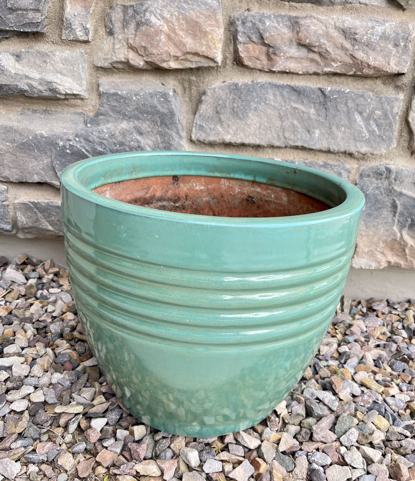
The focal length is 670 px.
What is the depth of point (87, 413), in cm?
106.1
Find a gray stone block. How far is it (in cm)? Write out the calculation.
Position in the image: (297, 118)
Opposite edges: (196, 112), (397, 122)
Span in the image = √((397 − 196)² + (122 − 112)²) = 201 px
Actual span ≈ 38.1 cm
Depth = focal length × actual span / span in the image = 670 × 38.1 / 201 = 127.0 cm
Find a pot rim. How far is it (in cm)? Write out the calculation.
Position in the image: (120, 206)
Opposite edges: (60, 179), (363, 203)
Span in the image = √((363 − 60)² + (203 − 179)²) = 304 px
Actual span ≈ 39.1 cm
Depth = focal length × actual span / span in the image = 670 × 39.1 / 304 = 86.2 cm
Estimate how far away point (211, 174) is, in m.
1.145
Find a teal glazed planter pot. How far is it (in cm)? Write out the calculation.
Position in the image: (205, 289)
Opposite edges: (70, 277), (337, 298)
Span in the image = √((337 − 70)² + (298 − 277)²) = 268 px
Actual span ≈ 34.8 cm
Depth = focal length × actual span / span in the image = 670 × 34.8 / 268 = 87.0 cm
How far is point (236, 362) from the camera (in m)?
0.880
